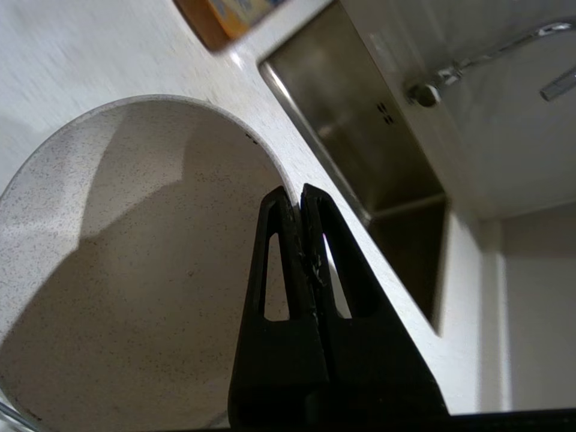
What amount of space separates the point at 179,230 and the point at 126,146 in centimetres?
4.4

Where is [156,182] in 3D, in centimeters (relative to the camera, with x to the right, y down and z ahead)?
(-5.9, -1.5, 17.3)

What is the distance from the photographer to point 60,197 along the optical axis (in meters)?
0.16

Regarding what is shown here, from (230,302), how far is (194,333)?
0.071ft

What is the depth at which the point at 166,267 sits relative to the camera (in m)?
0.18

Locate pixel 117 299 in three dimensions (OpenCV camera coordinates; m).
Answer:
(-0.078, 0.038, 0.175)

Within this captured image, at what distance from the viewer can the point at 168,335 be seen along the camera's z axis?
172 millimetres

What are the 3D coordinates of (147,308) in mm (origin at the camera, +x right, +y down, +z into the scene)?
(-65, 43, 176)

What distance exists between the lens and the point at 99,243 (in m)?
0.18

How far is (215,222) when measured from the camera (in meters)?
0.17

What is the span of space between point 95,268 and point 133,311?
2.6cm

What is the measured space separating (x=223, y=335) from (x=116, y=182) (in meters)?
0.08

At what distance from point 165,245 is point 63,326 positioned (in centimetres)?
5.3

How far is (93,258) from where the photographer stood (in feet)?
0.57

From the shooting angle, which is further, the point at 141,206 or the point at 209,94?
the point at 209,94

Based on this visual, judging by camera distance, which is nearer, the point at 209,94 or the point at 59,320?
the point at 59,320

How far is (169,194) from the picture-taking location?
17.6 centimetres

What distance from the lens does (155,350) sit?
0.17m

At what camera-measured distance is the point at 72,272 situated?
16.9cm

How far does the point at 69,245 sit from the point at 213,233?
0.212ft
